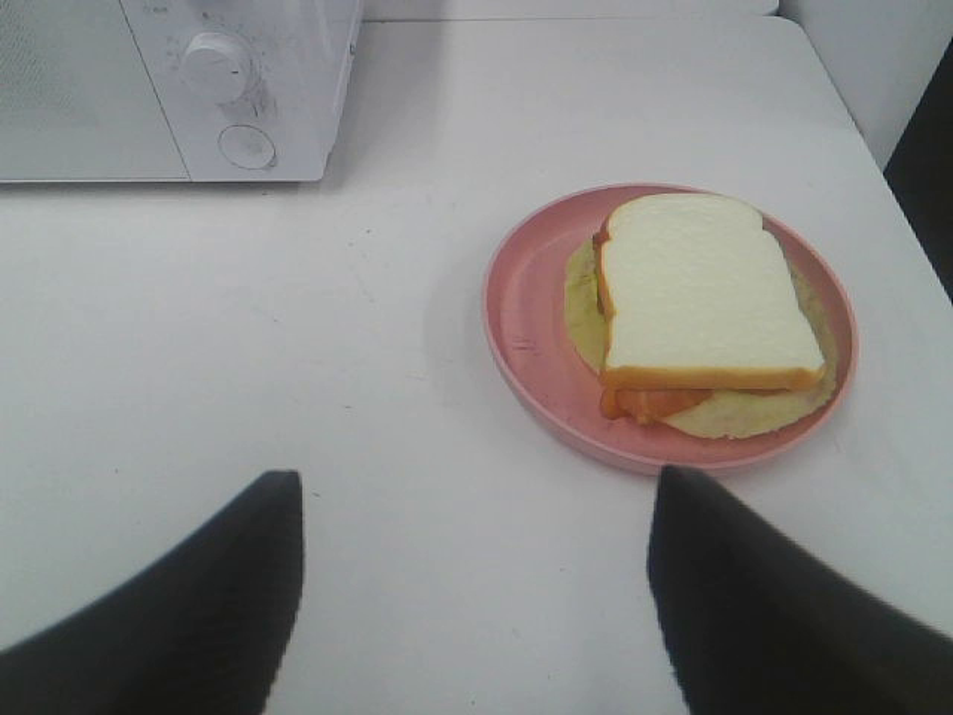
1. Should the sandwich at (699, 304) be slid right or left to be centred horizontally, assuming the camera doesn't move?
[1] left
[2] right
1
2. Toward the round pink plate at (524, 321), how far does the sandwich at (699, 304) need to go in each camera direction: left/right, up/down, forward/back?
[1] right by 3.5 inches; down by 0.3 inches; forward by 2.2 inches
[2] left by 3.5 inches; down by 0.3 inches; forward by 2.2 inches
2
